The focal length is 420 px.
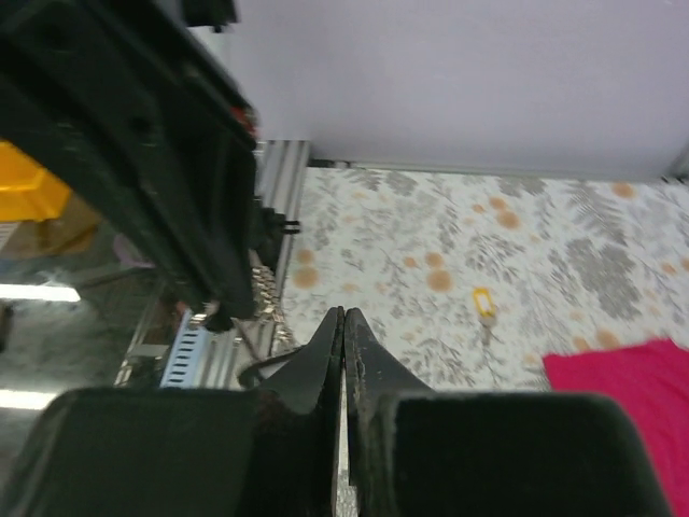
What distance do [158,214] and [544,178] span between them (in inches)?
30.20

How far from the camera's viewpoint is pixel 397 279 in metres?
0.64

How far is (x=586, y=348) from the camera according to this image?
1.865 ft

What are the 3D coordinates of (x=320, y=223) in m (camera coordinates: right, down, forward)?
(-0.047, -0.067, 0.705)

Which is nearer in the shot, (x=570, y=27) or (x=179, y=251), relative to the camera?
(x=179, y=251)

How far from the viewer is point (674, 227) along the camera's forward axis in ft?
2.30

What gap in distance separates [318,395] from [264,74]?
0.76 m

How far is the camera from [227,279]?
6.42 inches

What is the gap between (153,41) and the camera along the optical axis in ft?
0.49

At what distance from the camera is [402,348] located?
56.9 centimetres

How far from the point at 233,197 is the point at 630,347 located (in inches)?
22.85

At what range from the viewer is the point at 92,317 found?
0.60 meters

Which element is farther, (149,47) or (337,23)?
(337,23)

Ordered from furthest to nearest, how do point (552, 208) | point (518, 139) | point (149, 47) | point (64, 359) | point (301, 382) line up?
point (518, 139) > point (552, 208) > point (64, 359) > point (149, 47) > point (301, 382)

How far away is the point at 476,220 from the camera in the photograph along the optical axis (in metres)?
0.71

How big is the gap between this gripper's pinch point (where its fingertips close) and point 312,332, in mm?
444

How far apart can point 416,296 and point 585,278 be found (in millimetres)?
265

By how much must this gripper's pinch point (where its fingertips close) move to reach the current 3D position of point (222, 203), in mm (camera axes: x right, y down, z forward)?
(-53, -45, 32)

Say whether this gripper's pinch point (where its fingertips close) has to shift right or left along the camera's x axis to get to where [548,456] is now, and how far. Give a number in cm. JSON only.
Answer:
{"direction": "right", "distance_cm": 1.6}

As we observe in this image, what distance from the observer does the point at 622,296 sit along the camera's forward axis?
619mm

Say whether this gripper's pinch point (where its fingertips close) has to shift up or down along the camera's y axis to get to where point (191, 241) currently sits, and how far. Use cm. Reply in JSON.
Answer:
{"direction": "up", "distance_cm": 2.7}

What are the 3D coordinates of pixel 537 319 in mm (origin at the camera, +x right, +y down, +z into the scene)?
(269, 79, 596)

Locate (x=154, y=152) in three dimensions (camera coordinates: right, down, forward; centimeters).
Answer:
(-6.5, -3.8, 14.2)

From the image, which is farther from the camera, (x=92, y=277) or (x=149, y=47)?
(x=92, y=277)

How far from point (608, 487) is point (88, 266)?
0.75 metres

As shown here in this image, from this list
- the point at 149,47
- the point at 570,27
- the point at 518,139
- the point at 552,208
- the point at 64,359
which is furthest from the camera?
the point at 518,139

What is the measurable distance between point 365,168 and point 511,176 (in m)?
0.27
